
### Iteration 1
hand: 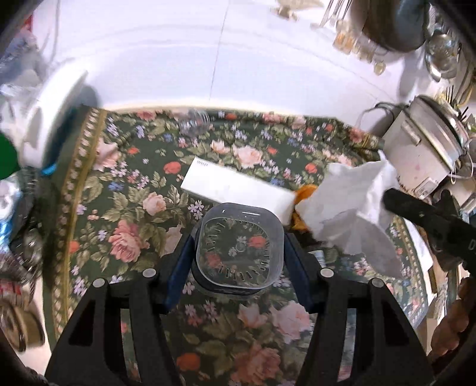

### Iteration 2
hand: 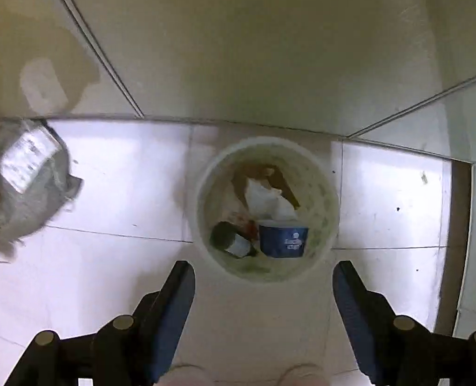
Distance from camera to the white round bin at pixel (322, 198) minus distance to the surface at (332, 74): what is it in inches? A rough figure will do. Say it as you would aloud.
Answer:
Four inches
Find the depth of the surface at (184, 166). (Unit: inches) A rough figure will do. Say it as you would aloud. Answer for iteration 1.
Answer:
Eleven inches
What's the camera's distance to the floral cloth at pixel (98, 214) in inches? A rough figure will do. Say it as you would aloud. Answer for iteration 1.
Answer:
Eight inches
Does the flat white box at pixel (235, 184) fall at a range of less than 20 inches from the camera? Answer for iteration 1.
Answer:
Yes
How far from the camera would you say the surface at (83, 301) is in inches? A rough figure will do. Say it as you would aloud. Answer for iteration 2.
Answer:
Nineteen inches
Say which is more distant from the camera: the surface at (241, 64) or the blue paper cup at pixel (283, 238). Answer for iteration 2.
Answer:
The blue paper cup at pixel (283, 238)
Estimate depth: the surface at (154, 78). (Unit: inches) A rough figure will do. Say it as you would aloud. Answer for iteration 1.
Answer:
Ten inches
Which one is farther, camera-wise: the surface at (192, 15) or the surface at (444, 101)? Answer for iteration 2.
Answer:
The surface at (444, 101)
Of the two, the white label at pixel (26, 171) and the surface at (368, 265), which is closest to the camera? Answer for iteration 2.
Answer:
The white label at pixel (26, 171)
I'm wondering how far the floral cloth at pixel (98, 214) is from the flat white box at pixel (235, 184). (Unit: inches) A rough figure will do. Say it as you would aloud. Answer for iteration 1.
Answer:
Eight inches
